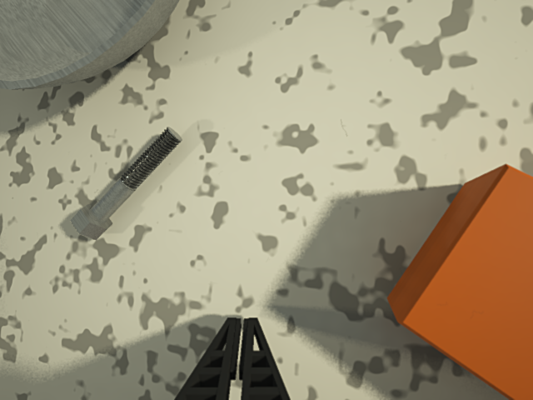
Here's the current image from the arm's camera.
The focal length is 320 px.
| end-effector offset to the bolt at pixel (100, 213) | Left 0.059 meters; up 0.028 meters; forward 0.029 meters. |
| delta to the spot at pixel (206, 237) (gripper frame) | Left 0.015 meters; up 0.021 meters; forward 0.023 meters. |
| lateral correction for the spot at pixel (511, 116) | Right. |
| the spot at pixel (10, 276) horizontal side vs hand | Left. |
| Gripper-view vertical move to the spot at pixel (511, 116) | Up. |
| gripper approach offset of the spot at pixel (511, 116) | 0.017 meters. |
